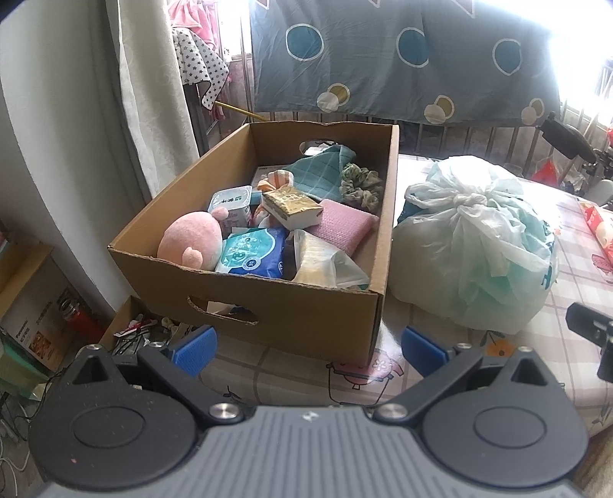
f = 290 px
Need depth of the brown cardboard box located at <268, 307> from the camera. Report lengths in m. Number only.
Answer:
0.229
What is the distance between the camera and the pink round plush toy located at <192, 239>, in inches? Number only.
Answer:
11.6
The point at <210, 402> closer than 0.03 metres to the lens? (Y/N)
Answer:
N
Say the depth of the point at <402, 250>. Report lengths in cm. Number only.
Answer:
29.6
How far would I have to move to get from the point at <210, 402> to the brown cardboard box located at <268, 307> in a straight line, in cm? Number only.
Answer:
16.7
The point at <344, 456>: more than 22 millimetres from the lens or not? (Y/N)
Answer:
Y
